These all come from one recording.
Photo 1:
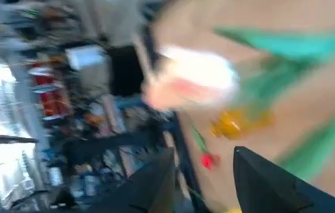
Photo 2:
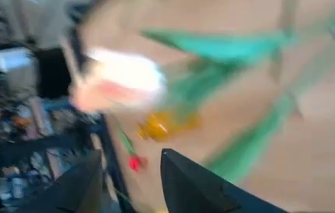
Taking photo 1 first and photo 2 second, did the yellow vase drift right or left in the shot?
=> Left.
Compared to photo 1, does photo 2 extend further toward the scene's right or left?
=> Right.
